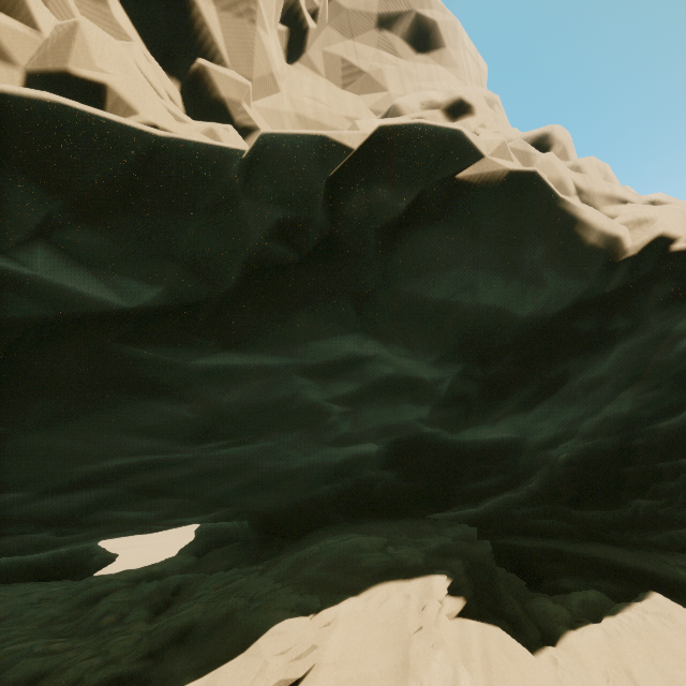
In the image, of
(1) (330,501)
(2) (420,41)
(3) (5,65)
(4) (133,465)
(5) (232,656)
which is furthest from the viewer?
(2) (420,41)

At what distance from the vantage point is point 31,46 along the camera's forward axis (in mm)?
8133

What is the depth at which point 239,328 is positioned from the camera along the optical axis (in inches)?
169

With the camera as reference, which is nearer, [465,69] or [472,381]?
[472,381]

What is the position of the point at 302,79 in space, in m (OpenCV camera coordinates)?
(-1.94, -12.68, 16.53)

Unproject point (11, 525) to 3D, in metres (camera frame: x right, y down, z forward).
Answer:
(-6.14, 3.38, 6.35)

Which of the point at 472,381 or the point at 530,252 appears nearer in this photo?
the point at 530,252

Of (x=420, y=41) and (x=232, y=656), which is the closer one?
(x=232, y=656)

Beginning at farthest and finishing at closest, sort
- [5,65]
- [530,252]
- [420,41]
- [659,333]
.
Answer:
[420,41]
[5,65]
[659,333]
[530,252]

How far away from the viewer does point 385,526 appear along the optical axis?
9328 millimetres

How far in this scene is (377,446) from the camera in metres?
10.1

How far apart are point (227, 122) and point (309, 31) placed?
8.15 meters

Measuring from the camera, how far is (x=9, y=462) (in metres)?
4.94

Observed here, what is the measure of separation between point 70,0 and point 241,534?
16988mm

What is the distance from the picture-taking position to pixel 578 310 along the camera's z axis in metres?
6.59

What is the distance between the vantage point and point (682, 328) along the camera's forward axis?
725 cm

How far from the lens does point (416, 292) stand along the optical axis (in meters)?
5.22

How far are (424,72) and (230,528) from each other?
82.9 feet

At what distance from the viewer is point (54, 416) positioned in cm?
458

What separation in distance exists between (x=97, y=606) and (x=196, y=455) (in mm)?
4426

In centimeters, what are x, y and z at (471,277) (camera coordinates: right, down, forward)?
(203, -105, 545)

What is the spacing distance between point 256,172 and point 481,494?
35.5 ft

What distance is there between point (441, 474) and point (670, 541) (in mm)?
11826
